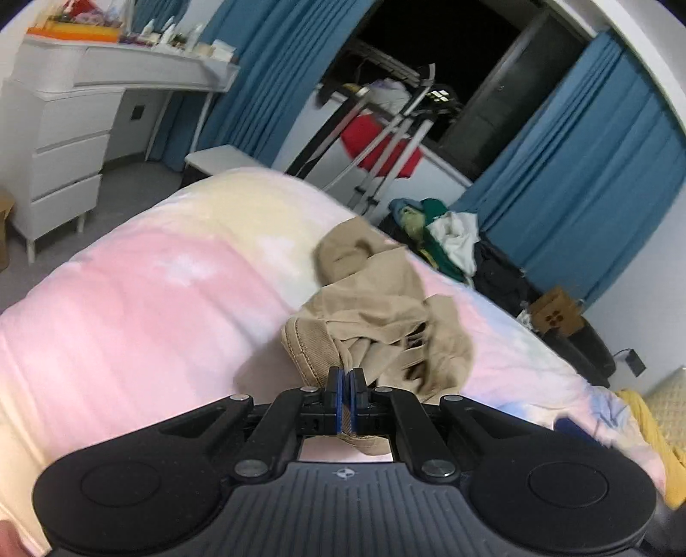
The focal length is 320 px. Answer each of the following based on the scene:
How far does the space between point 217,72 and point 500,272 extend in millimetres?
1676

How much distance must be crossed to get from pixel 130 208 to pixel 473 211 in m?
1.809

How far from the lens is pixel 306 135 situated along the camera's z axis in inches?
63.73

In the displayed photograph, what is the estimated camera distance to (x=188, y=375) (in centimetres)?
23.3

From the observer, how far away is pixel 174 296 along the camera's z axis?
0.281 meters

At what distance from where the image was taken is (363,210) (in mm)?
1267

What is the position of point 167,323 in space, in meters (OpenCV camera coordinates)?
(-0.157, 0.022, 0.255)

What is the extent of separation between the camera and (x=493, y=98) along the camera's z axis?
1.492m

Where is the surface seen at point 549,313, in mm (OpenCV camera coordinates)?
(1312, 91, 1731)

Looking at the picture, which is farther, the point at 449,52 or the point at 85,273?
the point at 449,52

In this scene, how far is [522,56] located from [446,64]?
1.662ft

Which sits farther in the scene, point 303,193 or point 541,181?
point 541,181

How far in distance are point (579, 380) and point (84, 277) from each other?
1.314m

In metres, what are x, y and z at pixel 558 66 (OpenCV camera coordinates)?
(1.342, -1.450, 1.236)

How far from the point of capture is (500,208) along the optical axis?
1.663m

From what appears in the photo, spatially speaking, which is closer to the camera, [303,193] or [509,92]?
[303,193]

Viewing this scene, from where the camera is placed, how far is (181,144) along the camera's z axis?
1.523 meters

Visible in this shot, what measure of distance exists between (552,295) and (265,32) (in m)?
2.316

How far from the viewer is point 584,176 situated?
4.759ft

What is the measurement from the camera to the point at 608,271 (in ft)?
5.669

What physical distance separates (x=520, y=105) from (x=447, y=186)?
0.757 metres

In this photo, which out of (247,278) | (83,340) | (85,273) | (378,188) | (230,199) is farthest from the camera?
(378,188)

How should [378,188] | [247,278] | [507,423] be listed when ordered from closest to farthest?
[507,423] < [247,278] < [378,188]
